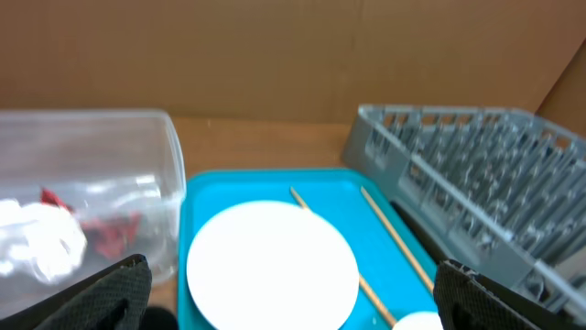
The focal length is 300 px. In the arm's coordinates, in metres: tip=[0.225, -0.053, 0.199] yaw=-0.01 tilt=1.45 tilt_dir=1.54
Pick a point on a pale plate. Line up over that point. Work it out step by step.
Pale plate: at (273, 269)
Spot straight below the gripper: below the image
Gap right in the image ≈ 0.015 m
Gap up in the image ≈ 0.156 m
Image right, in the arm's axes = (cos(yaw), sin(yaw)) = (cos(-0.01), sin(-0.01)) = (1.000, -0.010)
Image up, in the arm's axes = (-sin(yaw), cos(yaw)) = (0.010, 1.000)
Move = gap right · image right + gap up · image up = 0.015 · (1.000, -0.010) + 0.156 · (0.010, 1.000) = (0.017, 0.156) m
New position = tip + move = (0.225, -0.053) + (0.017, 0.156) = (0.242, 0.103) m
Distance to move = √(0.017² + 0.156²) = 0.157 m
Lined up to begin with (within 0.02 m)? 0.157 ≥ 0.02, so no
